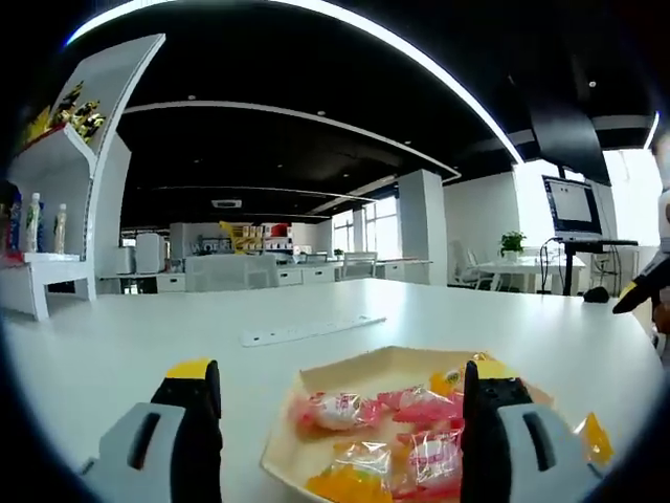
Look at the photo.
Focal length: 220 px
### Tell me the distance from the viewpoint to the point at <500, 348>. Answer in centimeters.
I'd say 24 cm.

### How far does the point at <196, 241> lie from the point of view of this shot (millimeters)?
It's roughly 5781 mm from the lens.

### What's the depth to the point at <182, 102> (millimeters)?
Its depth is about 1589 mm.

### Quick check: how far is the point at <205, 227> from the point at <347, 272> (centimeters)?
The distance is about 549 cm.

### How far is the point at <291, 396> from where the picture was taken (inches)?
It's 6 in away.

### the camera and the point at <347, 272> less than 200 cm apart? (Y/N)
N

